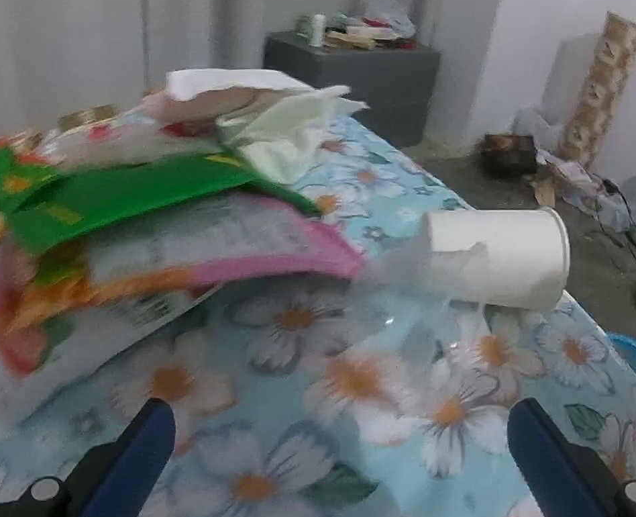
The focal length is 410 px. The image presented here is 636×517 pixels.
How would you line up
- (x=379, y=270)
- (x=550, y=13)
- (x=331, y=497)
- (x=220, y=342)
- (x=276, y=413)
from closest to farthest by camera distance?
(x=331, y=497), (x=276, y=413), (x=220, y=342), (x=379, y=270), (x=550, y=13)

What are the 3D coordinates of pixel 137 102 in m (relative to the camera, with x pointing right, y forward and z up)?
(-0.532, 1.077, 0.466)

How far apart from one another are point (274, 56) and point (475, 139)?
903 millimetres

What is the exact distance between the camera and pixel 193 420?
183mm

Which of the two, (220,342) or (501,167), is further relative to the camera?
(501,167)

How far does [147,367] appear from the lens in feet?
0.67

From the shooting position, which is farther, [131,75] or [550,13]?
[550,13]

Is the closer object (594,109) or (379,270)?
(379,270)

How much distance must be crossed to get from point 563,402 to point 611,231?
1538 mm

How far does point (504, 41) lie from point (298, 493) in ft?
5.48

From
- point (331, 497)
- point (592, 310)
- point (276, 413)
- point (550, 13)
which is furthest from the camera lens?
point (550, 13)

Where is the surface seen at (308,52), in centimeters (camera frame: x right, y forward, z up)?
(-3.2, 112.2, 61.1)

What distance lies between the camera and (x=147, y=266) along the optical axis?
0.19m

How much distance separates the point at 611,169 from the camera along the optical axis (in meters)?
1.49

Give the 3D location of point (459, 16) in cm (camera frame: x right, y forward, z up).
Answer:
(53.5, 135.5, 96.0)

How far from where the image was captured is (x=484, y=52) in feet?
4.38

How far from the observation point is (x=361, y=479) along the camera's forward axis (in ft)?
0.55

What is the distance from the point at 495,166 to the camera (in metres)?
1.46

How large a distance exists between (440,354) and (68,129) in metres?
0.47

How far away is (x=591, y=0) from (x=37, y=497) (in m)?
2.17

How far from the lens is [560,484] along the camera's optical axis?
2.72 inches

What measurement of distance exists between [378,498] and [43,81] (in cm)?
118.9

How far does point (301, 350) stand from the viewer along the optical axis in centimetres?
22.1
